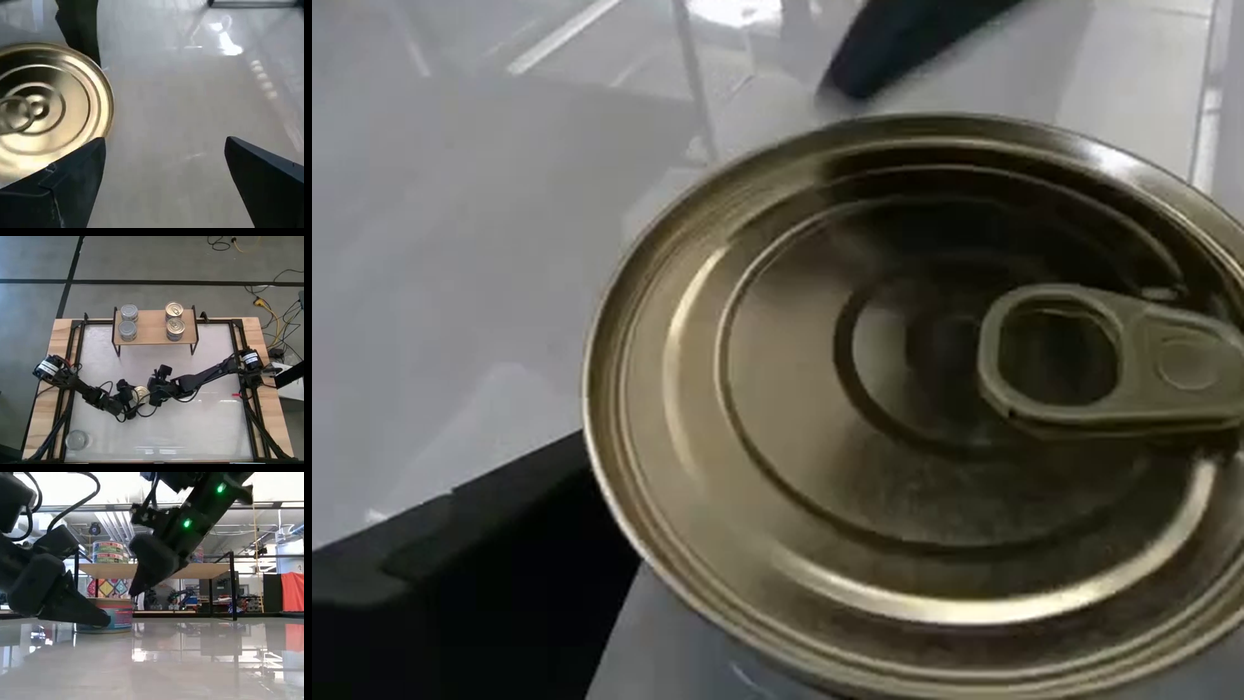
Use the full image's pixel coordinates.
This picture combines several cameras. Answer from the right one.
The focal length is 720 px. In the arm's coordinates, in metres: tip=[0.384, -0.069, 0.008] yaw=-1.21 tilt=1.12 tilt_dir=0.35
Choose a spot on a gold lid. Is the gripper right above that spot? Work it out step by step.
Gold lid: pixel (956, 395)
Where the gripper would land: (940, 432)
Error right in the image ≈ -0.001 m
Error up in the image ≈ -0.010 m, after correcting for the viewing angle (in raw pixels, the point is above the landing spot)
Image right, in the arm's axes = (cos(yaw), sin(yaw)) = (cos(-1.21), sin(-1.21)) = (0.353, -0.936)
Image up, in the arm's axes = (-sin(yaw), cos(yaw)) = (0.936, 0.353)
Move = error right * image right + error up * image up = -0.001 * (0.353, -0.936) + (-0.010) * (0.936, 0.353) = (-0.010, -0.003) m
Goal = tip + move = (0.384, -0.069) + (-0.010, -0.003) = (0.374, -0.072) m
Length of the move = sqrt((-0.010)^2 + (-0.003)^2) = 0.010 m
Lined up (within 0.02 m)? 0.010 < 0.02, so yes
